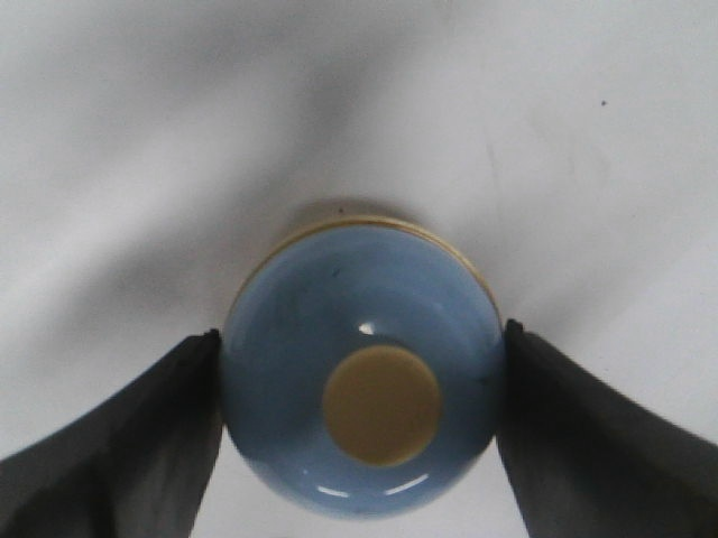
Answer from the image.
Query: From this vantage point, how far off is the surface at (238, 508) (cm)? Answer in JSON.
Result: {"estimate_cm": 15}
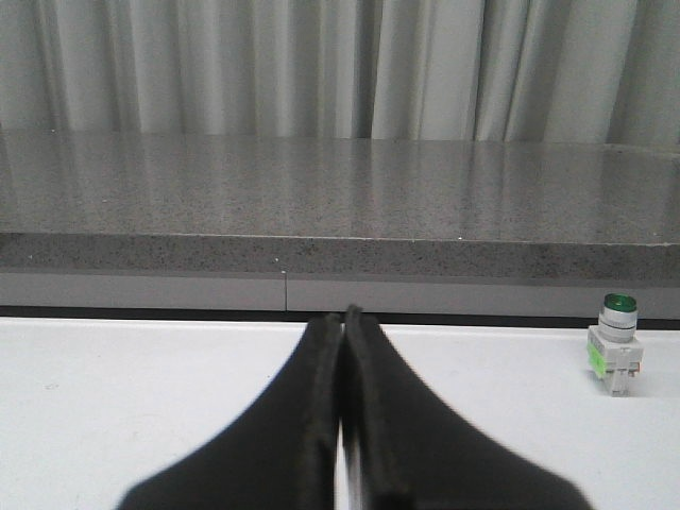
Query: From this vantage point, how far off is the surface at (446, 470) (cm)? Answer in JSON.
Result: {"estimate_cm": 6}
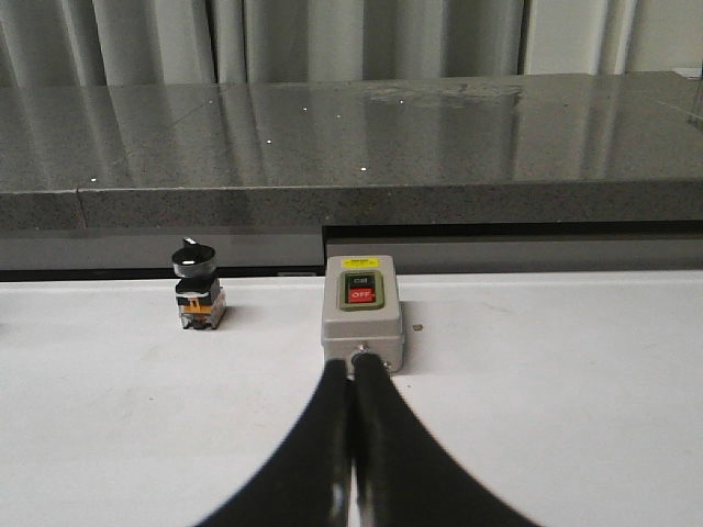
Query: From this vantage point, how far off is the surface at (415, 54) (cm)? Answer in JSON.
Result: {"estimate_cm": 107}
